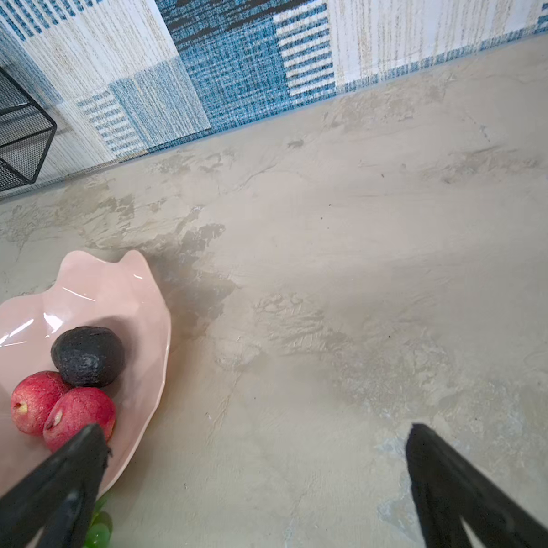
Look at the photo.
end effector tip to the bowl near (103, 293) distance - 320 millimetres
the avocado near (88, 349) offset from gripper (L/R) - left 155 millimetres
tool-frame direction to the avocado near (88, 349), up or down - down
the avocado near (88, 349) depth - 292 millimetres
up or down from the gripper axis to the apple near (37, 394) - down
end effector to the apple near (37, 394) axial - 146 millimetres
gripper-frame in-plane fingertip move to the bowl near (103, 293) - left 174 millimetres and down 97 millimetres
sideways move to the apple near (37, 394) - left 199 millimetres
